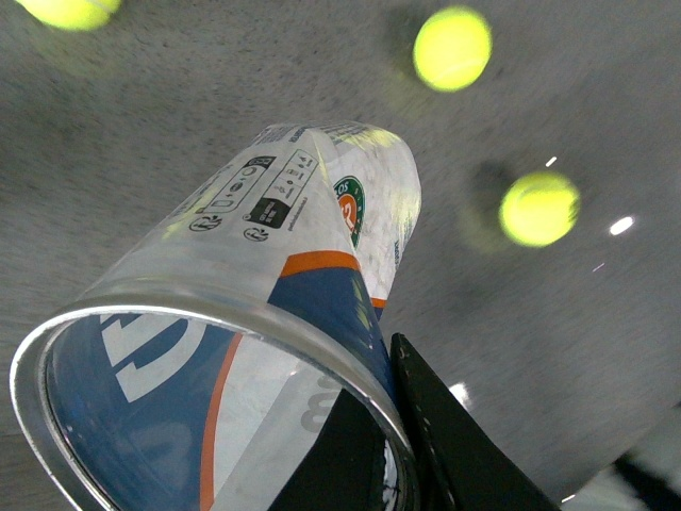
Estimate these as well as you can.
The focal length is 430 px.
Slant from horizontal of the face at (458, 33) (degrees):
36
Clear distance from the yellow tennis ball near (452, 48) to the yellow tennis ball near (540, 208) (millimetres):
95
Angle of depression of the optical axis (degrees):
68
